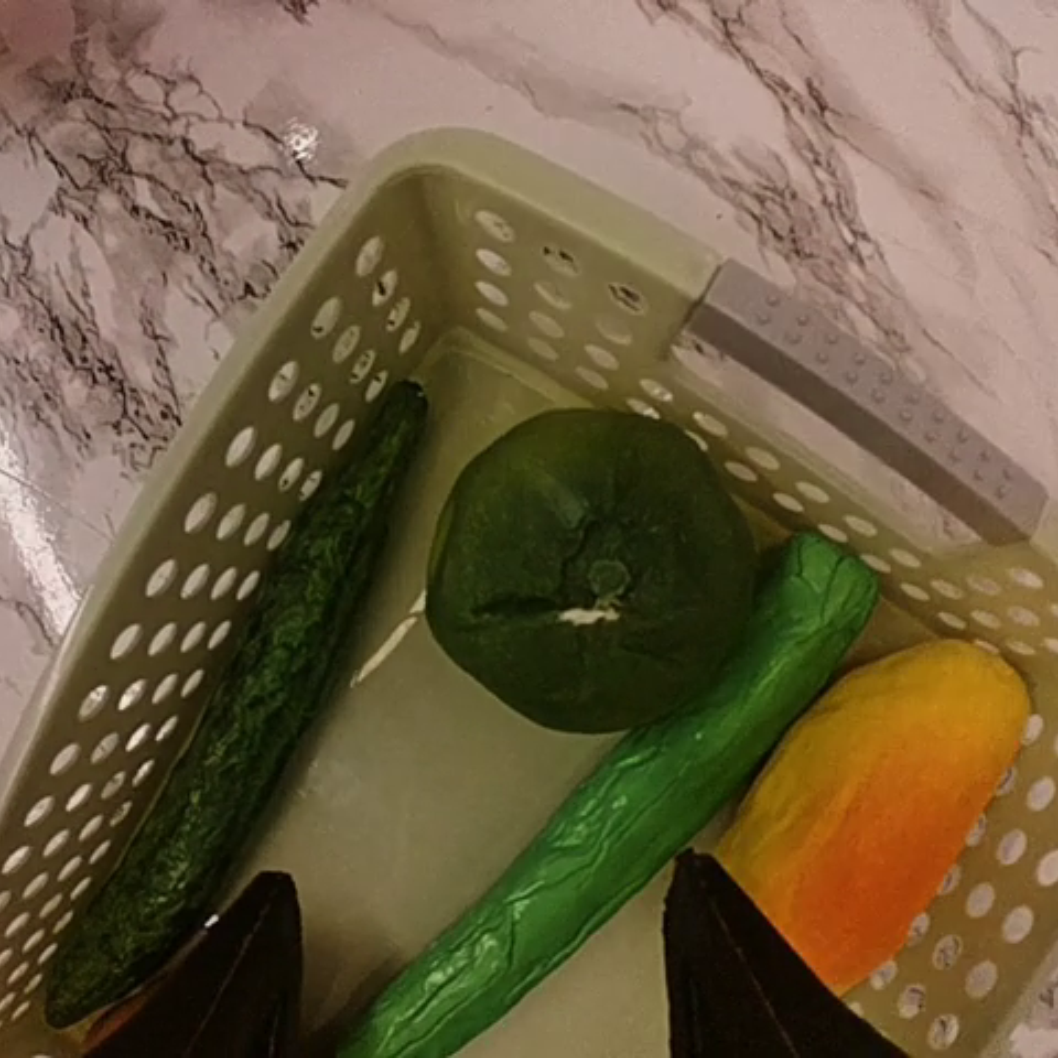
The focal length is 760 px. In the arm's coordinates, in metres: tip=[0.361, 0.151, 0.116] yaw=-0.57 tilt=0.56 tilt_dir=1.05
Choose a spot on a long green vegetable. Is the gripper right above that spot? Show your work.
Long green vegetable: pixel (640, 805)
Going straight down, the gripper lands at: (483, 757)
Error right in the picture ≈ 0.037 m
Error up in the picture ≈ -0.007 m
Picture right, in the arm's axes = (cos(yaw), sin(yaw)) = (cos(-0.57), sin(-0.57)) = (0.842, -0.540)
Picture up, in the arm's axes = (-sin(yaw), cos(yaw)) = (0.540, 0.842)
Move = error right · picture right + error up · picture up = 0.037 · (0.842, -0.540) + (-0.007) · (0.540, 0.842) = (0.027, -0.026) m
Target = tip + move = (0.361, 0.151) + (0.027, -0.026) = (0.388, 0.125) m
Length of the move = √(0.027² + (-0.026)²) = 0.037 m
Lined up (within 0.02 m)? 0.037 ≥ 0.02, so no
